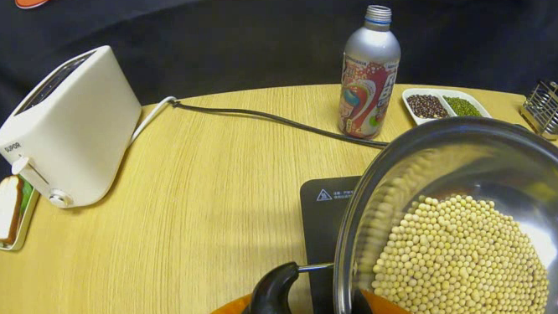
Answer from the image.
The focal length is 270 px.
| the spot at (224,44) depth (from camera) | 45.0 cm |
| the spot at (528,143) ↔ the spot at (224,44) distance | 47.8 cm |
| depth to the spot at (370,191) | 13.1 cm |
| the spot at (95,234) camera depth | 26.2 cm |
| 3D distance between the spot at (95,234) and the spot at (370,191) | 31.6 cm |
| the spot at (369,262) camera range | 15.3 cm |
